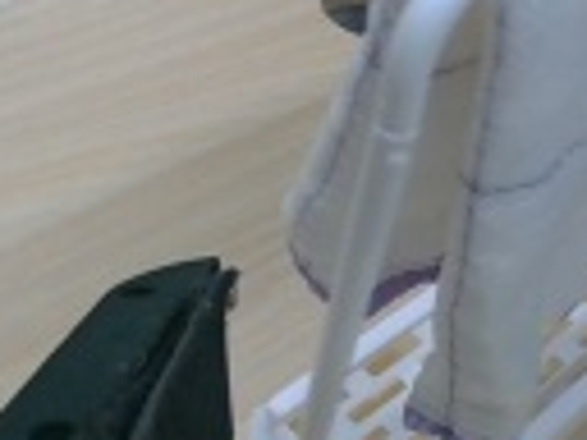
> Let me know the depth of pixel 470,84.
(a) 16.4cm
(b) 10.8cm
(a)
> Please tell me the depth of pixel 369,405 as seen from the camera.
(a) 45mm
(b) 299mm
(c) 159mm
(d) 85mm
(b)
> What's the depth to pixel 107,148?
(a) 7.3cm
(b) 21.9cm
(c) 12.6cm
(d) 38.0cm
(d)
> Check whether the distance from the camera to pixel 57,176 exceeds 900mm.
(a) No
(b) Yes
(a)
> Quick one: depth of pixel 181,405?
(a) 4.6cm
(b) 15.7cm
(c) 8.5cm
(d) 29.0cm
(c)
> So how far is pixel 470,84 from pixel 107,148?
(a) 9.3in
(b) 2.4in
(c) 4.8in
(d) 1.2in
(a)
